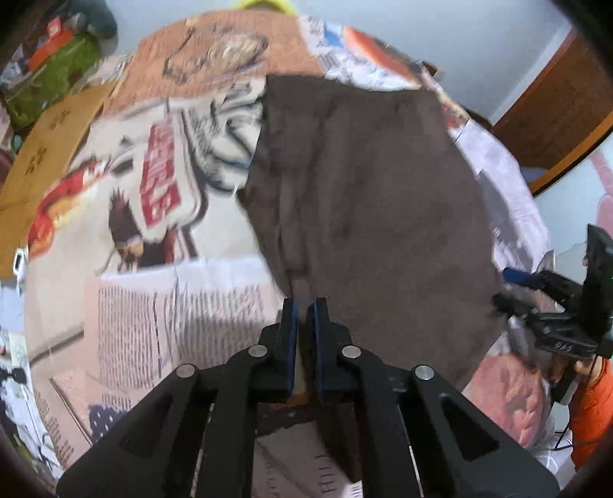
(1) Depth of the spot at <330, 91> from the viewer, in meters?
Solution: The depth is 0.224 m.
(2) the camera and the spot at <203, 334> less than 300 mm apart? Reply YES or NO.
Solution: YES
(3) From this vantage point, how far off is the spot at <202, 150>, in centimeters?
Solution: 19.4 cm, roughly.
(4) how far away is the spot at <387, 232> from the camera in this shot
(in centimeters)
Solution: That's 16.5 cm.
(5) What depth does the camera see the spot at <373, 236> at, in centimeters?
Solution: 16.0 cm or so.
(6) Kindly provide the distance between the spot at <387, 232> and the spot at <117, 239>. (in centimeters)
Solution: 22.2 cm or so.
